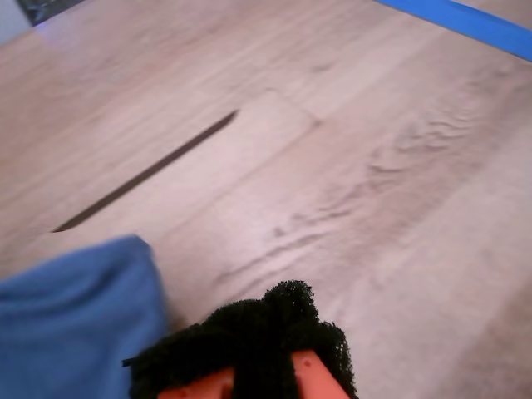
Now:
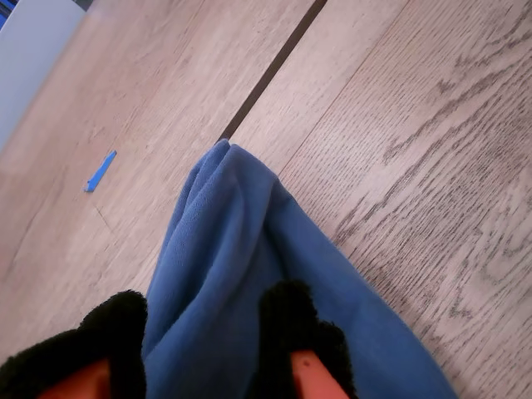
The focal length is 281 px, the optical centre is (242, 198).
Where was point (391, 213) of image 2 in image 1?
hidden
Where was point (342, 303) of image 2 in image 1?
out of view
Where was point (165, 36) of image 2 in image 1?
[88, 87]
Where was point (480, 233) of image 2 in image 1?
hidden
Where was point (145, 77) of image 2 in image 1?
[49, 117]
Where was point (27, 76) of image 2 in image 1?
out of view
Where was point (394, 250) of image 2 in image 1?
hidden
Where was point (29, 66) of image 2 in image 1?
out of view
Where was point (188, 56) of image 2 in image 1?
[99, 115]
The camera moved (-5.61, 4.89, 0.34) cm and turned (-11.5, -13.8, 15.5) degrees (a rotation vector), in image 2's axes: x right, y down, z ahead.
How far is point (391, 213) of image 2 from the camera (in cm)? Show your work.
In image 1: hidden, so can't triangulate
Depth: about 19.7 cm
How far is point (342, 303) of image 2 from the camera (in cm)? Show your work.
In image 1: out of view, so can't triangulate
Depth: about 16.9 cm
